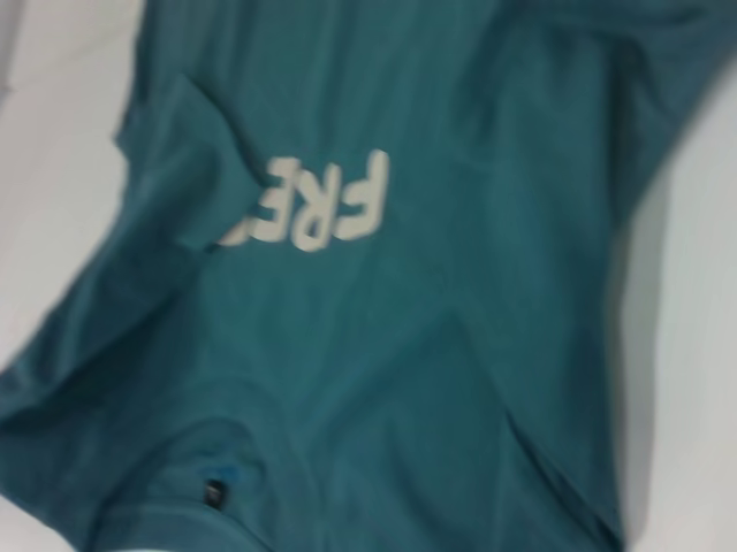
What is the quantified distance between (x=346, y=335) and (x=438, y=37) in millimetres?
164

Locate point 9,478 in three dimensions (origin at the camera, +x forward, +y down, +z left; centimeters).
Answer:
(43.9, 12.6, 22.8)

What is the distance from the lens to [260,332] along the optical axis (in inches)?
16.37

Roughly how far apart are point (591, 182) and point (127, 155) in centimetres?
41.4

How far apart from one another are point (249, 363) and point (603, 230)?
22.8 cm

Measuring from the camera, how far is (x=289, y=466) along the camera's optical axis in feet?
1.23

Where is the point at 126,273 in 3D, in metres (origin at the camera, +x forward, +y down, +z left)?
(0.488, -0.003, 0.174)

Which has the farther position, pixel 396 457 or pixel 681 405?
pixel 396 457

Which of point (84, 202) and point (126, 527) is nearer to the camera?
point (126, 527)

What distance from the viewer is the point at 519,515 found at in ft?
0.91

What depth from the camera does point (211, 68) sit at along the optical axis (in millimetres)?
526

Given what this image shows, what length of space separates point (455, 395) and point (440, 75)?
164mm

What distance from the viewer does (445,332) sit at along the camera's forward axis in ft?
1.06

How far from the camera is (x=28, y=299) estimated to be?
0.67 meters

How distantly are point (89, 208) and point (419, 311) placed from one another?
1.337ft

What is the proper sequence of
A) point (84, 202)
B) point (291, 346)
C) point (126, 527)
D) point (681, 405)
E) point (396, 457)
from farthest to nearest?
point (84, 202), point (126, 527), point (291, 346), point (396, 457), point (681, 405)

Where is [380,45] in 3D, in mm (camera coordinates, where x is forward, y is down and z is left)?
(399, -133, -3)

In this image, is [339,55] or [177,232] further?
[177,232]

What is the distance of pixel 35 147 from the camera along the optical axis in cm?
75.7

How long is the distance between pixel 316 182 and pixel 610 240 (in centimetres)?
19.3

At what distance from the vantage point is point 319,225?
40.2cm

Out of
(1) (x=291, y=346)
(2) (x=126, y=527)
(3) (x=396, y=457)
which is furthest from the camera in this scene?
(2) (x=126, y=527)

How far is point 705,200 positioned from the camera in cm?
26.4
